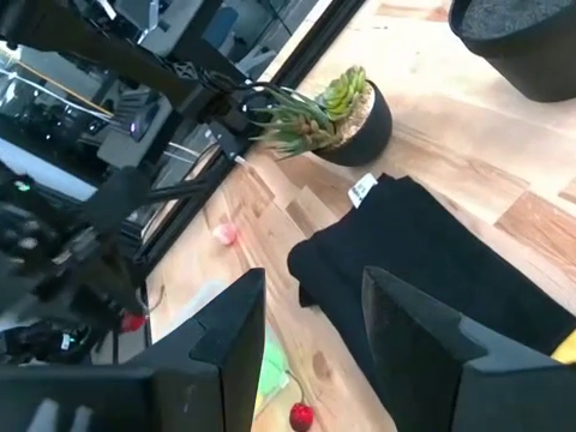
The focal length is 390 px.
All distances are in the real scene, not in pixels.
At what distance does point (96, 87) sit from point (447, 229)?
3626 mm

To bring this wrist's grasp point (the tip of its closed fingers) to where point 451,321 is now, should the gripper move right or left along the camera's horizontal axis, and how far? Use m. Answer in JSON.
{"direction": "right", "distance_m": 0.021}

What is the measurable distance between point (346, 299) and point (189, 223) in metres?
0.461

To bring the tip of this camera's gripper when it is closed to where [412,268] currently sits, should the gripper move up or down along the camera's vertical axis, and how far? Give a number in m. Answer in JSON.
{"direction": "down", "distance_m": 0.026}

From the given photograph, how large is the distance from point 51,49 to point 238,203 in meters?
0.328

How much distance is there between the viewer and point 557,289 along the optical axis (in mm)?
264

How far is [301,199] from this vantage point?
52.1 cm

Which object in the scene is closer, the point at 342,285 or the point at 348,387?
the point at 348,387

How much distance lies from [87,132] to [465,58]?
3.569 m

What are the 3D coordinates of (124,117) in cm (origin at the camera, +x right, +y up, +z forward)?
(-54.8, 33.1, 129.2)

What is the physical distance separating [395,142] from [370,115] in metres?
0.054

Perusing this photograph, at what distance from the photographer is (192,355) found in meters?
0.060

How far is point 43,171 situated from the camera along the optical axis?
3.184 metres

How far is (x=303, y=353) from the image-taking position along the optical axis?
1.290ft

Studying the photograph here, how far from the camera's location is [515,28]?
288mm

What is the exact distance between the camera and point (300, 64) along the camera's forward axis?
0.706 m

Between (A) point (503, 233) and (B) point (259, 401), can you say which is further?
(B) point (259, 401)

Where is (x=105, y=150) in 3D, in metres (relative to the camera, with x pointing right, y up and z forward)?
(-0.666, 0.238, 1.403)

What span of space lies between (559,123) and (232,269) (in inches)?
16.44

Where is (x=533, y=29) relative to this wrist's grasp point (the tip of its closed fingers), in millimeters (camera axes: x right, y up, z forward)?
(153, 142, 148)

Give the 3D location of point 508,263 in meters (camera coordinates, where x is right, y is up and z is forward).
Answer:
(0.164, -0.035, 0.291)

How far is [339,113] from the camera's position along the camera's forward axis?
1.406 feet

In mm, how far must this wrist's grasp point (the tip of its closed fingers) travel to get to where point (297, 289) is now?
340

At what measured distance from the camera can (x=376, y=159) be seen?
0.456 m

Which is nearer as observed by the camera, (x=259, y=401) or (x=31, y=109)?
(x=259, y=401)

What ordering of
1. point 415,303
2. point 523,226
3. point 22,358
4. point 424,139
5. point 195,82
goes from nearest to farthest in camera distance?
1. point 415,303
2. point 523,226
3. point 424,139
4. point 195,82
5. point 22,358

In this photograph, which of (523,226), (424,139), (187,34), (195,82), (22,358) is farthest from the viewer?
(187,34)
